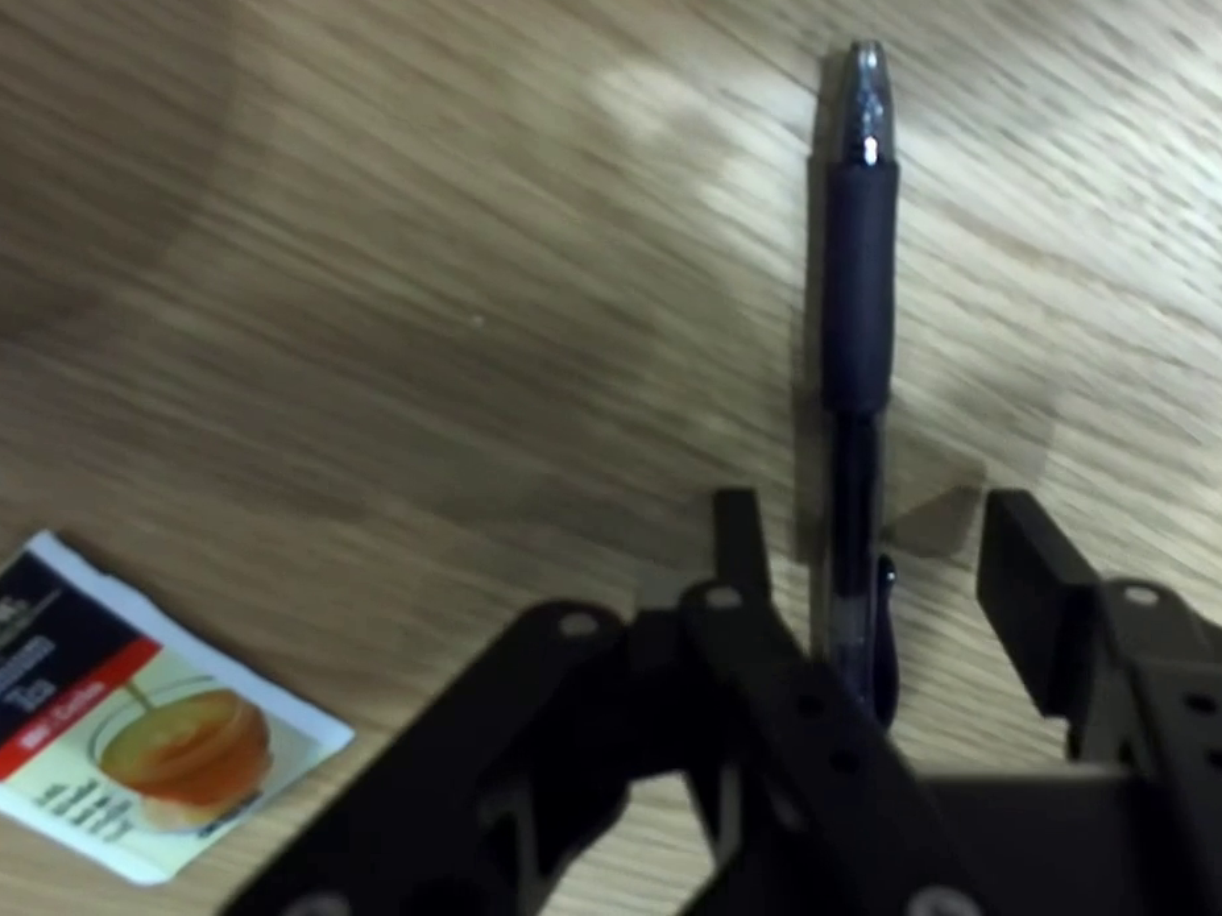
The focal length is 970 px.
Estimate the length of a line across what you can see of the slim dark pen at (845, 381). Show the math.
Real size ≈ 1.1 cm
Endpoints: (821, 381), (889, 382)
Size in the image = √((889 - 821)² + (382 - 381)²) = 68 px
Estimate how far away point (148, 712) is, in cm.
17.5
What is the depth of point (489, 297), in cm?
14.8
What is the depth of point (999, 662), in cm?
19.6
